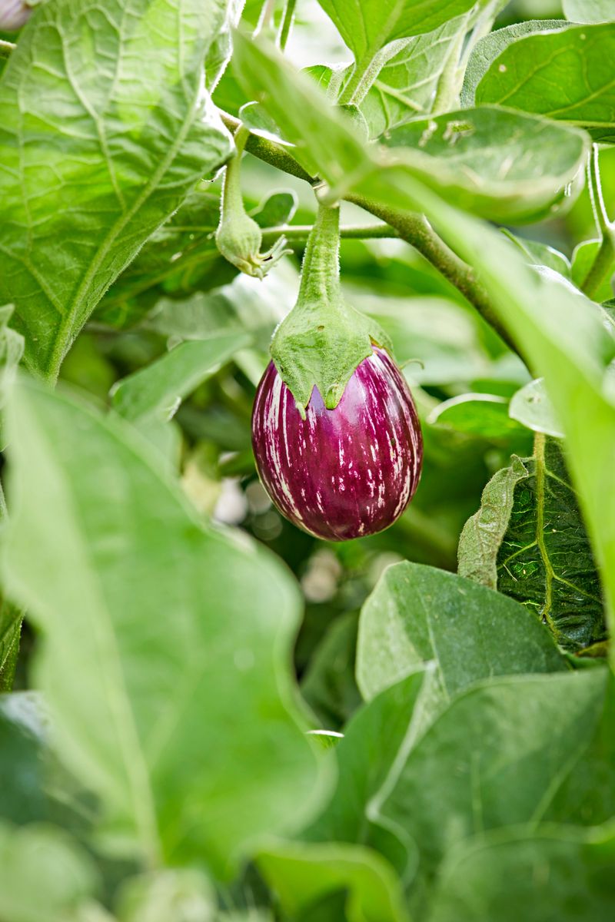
### How much does the green calyx located at (323,324) measure along its longest side? I need it in inches.
At its longest, the green calyx located at (323,324) measures roughly 3.2 inches.

### Planning a pinch grasp: is the green calyx located at (323,324) narrower than the 3 inches finger gap? Return a boolean.
True

### What depth does the camera see the hairy stalk located at (397,222) at? I need it in inches.
Relative to the camera, the hairy stalk located at (397,222) sits at a depth of 26.7 inches.

### teleop here, will the striped eggplant located at (340,452) fit between the pads at 6 inches open? Return a boolean.
True

### Does the hairy stalk located at (397,222) measure less than 0.8 inches from side to side? Return a boolean.
True

